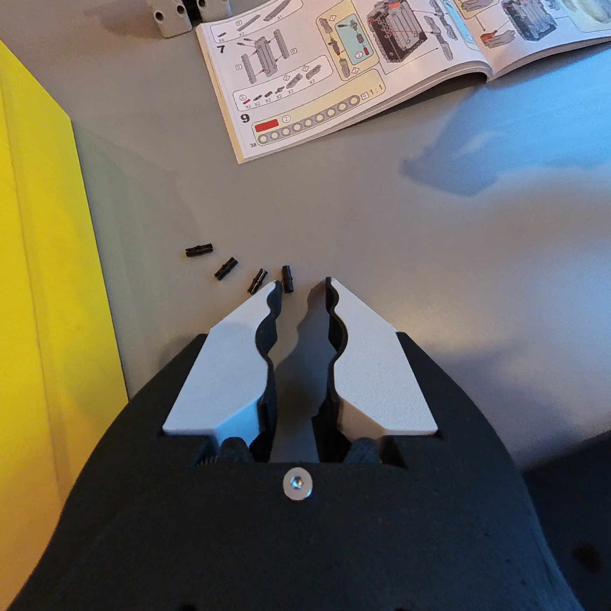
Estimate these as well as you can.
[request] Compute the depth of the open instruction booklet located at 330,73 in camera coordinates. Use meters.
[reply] Its depth is about 0.176 meters.
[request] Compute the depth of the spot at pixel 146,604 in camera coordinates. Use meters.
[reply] Its depth is about 0.037 meters.
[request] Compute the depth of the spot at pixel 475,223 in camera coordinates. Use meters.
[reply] Its depth is about 0.159 meters.
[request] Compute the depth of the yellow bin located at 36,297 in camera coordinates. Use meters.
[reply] Its depth is about 0.108 meters.
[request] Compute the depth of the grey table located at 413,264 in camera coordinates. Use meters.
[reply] Its depth is about 0.156 meters.
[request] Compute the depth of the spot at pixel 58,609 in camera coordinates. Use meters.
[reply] Its depth is about 0.037 meters.
